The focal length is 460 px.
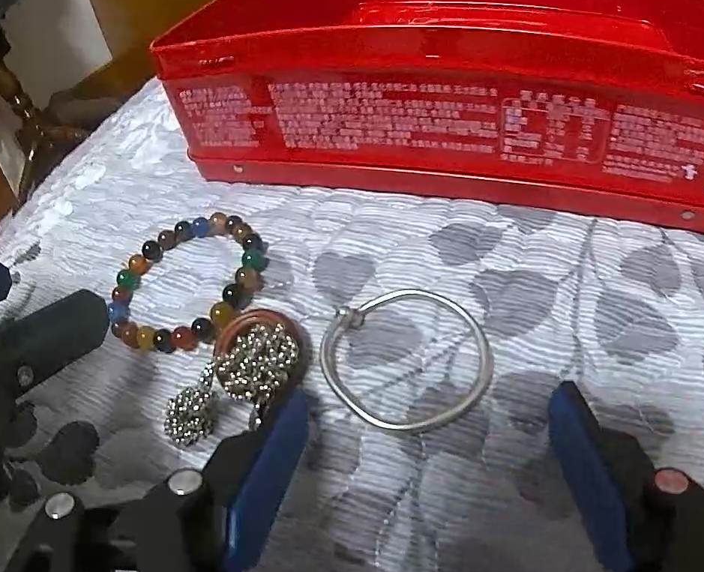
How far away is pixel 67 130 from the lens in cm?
120.9

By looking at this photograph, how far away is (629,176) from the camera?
0.130 meters

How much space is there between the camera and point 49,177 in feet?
0.832

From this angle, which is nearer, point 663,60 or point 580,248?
point 663,60

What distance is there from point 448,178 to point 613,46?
0.075 metres

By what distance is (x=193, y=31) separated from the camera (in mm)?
178

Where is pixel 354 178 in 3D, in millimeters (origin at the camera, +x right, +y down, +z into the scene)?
(0, -41, 174)

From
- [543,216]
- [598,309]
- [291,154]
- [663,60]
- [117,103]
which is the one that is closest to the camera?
[663,60]

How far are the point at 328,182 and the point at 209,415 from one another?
0.100 m

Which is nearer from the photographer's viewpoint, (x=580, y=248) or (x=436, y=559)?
(x=436, y=559)

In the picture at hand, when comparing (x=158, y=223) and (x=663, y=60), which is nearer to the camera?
(x=663, y=60)

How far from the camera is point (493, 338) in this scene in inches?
5.09

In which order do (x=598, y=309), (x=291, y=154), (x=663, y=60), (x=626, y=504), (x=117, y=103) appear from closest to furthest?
(x=626, y=504)
(x=663, y=60)
(x=598, y=309)
(x=291, y=154)
(x=117, y=103)

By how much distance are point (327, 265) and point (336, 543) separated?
90 millimetres

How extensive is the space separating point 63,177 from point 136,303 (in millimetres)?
149

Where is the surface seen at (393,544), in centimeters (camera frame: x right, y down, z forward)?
(0.8, 6.3, 10.0)

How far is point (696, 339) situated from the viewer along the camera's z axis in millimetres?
112

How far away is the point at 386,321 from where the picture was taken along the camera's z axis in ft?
0.459

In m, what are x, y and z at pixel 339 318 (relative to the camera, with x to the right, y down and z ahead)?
(-0.004, 0.010, 0.144)

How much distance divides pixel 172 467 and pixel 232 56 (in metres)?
0.134

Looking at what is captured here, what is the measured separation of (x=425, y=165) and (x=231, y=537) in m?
0.132

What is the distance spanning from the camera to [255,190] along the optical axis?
7.53 inches

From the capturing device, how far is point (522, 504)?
9.9 cm
